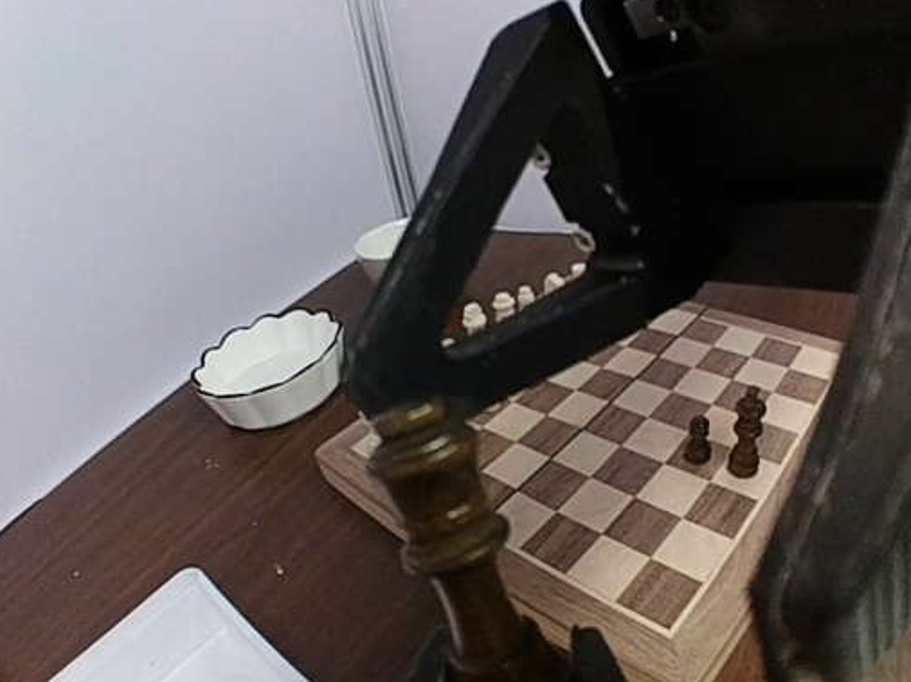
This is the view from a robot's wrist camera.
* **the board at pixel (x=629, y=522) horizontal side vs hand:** right
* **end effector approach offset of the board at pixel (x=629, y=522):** 173 millimetres
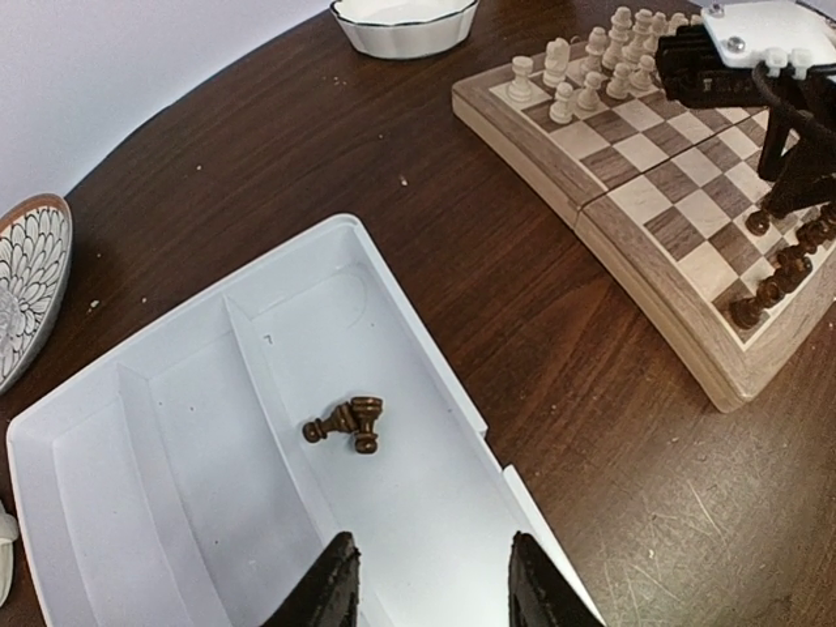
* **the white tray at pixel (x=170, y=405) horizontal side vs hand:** left
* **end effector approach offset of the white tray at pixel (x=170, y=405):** 123 millimetres
